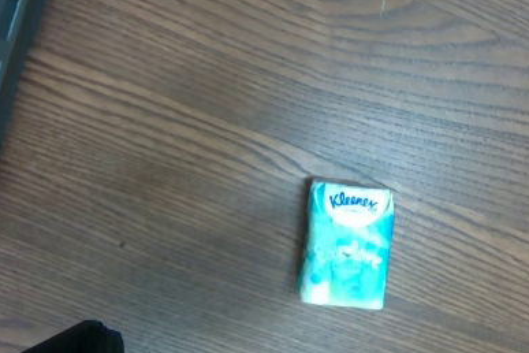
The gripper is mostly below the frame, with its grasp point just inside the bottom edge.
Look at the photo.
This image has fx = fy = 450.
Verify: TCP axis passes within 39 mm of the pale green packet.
nope

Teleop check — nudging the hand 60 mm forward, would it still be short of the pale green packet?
yep

